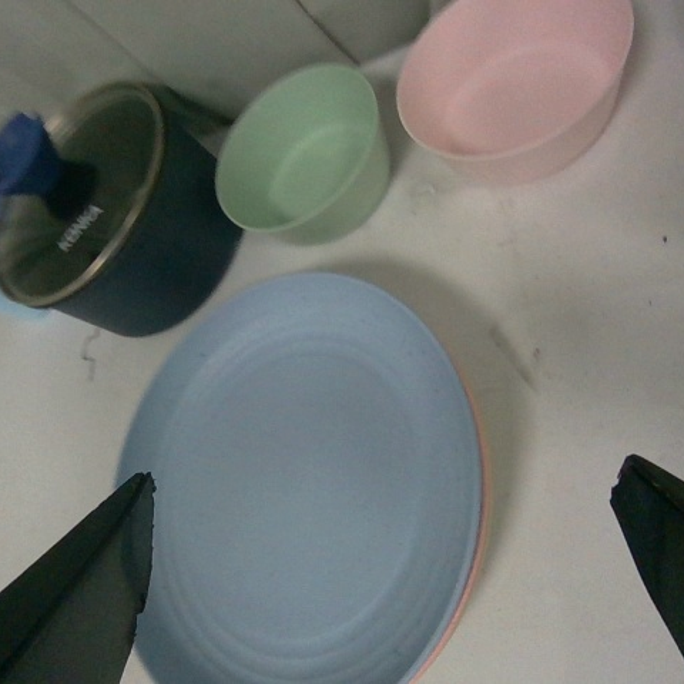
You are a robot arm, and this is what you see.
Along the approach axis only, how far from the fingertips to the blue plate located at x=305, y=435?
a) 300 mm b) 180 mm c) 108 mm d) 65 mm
b
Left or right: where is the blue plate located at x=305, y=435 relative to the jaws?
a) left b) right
a
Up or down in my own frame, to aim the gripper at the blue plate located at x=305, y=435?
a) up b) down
b
